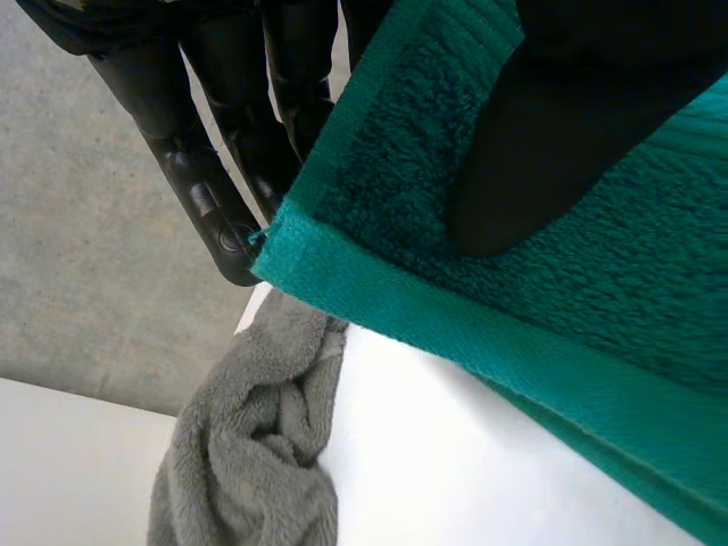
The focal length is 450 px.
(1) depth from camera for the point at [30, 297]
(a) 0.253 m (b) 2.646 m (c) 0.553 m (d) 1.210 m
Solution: c
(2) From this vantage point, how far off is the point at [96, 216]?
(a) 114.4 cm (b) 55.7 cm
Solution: b
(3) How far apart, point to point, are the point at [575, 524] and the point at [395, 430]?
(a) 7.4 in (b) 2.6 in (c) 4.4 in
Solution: c
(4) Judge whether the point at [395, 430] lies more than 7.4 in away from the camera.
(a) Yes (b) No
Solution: a
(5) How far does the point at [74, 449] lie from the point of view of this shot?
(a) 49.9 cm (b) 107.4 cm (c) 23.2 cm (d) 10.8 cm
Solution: a
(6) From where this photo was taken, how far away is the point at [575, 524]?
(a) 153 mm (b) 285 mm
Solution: a
